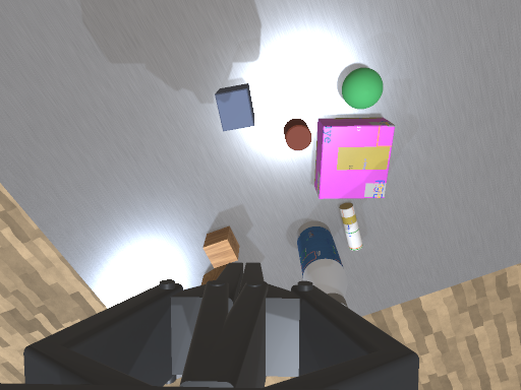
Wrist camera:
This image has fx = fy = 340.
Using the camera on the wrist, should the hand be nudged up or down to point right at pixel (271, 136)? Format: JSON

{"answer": "up"}

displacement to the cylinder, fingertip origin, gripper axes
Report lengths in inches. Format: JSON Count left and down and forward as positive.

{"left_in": -1.6, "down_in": -3.5, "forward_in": 9.6}

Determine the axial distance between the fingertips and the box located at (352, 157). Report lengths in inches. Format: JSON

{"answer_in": 9.8}

